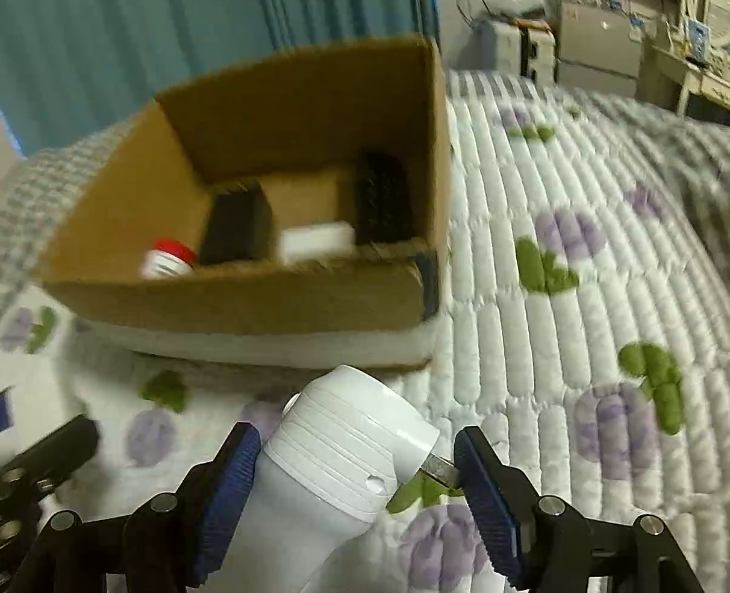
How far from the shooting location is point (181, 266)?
24.0 centimetres

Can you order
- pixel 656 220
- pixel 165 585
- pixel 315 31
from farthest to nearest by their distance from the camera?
pixel 315 31
pixel 656 220
pixel 165 585

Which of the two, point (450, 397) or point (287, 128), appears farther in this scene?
point (287, 128)

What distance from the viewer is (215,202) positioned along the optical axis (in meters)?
0.251

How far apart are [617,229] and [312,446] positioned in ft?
0.726

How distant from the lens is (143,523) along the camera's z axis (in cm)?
5.8

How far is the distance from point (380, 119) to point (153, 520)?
0.970ft

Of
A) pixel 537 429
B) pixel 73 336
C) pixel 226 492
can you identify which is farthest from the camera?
pixel 73 336

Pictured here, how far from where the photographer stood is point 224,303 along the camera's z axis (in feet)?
0.459

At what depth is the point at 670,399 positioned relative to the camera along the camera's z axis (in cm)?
12.7

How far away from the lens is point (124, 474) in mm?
182

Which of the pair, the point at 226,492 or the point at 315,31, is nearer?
the point at 226,492

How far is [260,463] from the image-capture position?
97mm

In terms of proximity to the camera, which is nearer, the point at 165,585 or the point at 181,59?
the point at 165,585

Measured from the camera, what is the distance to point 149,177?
9.66 inches

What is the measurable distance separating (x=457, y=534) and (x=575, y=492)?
0.190 ft

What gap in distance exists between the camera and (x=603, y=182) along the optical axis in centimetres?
22.6

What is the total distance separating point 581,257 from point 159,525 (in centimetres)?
23.4

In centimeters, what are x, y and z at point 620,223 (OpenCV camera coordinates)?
(16.6, -5.2, 19.9)

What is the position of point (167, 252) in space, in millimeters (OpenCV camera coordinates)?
(-142, -34, 242)

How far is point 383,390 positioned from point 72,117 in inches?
49.11

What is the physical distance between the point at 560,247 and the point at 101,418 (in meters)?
0.331

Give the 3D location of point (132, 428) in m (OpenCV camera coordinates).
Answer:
(-0.158, 0.086, 0.204)
